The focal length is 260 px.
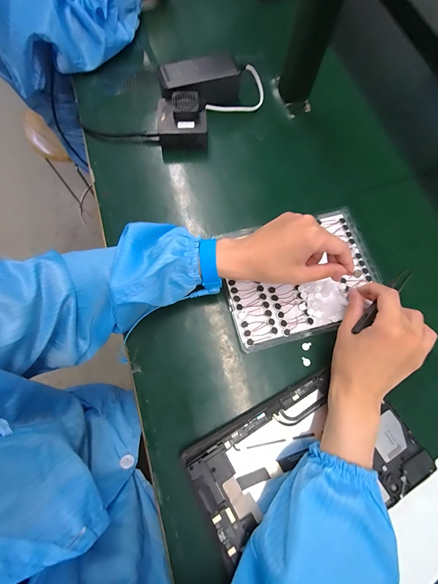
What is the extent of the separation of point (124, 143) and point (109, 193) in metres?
0.093

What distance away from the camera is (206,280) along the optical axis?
308 mm

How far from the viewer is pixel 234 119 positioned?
44.3 centimetres

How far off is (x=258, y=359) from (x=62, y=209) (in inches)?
54.61

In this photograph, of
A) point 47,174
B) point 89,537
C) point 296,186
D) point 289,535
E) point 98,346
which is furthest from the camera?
point 47,174

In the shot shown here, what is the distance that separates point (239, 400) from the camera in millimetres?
316

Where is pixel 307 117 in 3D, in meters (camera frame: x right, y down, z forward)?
(0.156, -0.307, 0.460)

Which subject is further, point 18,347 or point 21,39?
point 21,39

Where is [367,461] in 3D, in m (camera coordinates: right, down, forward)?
(0.146, 0.167, 0.257)

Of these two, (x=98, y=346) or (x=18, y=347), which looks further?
(x=98, y=346)

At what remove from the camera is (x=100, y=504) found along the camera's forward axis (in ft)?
0.718

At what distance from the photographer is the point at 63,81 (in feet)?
1.975

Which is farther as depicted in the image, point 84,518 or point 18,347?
point 18,347

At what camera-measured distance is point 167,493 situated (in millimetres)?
285

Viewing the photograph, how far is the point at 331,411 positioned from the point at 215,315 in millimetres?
171

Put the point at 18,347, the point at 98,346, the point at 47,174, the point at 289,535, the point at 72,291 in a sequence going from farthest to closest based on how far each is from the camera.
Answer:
the point at 47,174
the point at 98,346
the point at 72,291
the point at 18,347
the point at 289,535

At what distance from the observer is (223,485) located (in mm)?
277

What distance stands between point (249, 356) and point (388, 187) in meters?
0.360

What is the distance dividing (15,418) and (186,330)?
0.196 m

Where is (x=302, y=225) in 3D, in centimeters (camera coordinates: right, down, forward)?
(8.7, -6.9, 27.3)

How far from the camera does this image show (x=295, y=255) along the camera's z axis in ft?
0.900

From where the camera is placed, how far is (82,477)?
0.227 meters

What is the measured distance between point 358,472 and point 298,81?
0.547 meters
